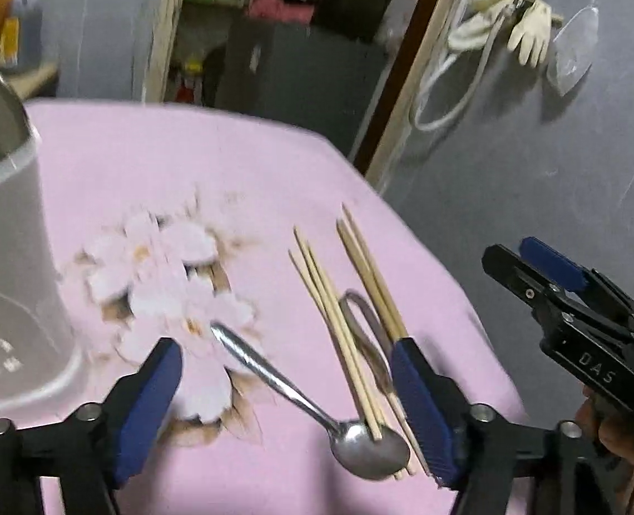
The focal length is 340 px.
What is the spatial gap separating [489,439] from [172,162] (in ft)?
1.075

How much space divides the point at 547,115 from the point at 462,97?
0.258 m

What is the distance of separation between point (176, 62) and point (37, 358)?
1.963m

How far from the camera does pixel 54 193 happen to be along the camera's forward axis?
0.215m

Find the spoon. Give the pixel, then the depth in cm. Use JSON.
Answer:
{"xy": [315, 407], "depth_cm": 17.4}

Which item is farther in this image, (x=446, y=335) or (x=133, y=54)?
(x=133, y=54)

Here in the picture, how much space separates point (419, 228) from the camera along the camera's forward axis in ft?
3.505

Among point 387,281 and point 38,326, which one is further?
point 387,281

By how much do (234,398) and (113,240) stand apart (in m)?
0.137

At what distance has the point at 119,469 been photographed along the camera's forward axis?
0.186 feet

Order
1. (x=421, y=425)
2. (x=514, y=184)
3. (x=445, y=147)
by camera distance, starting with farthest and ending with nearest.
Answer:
(x=445, y=147) → (x=514, y=184) → (x=421, y=425)

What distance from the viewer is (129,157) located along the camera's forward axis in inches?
11.16

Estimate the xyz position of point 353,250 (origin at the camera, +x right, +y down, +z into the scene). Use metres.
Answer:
(0.031, -0.006, 0.291)

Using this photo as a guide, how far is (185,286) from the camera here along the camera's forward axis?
0.659 feet

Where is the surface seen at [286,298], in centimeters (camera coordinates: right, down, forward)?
(-2.0, 2.7, 22.8)

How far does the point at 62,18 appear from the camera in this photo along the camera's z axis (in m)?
0.407

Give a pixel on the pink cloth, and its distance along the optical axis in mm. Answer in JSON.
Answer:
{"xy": [182, 168], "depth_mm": 298}

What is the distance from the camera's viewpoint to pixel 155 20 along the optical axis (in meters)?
0.518

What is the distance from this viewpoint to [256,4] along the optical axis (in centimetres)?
135.9
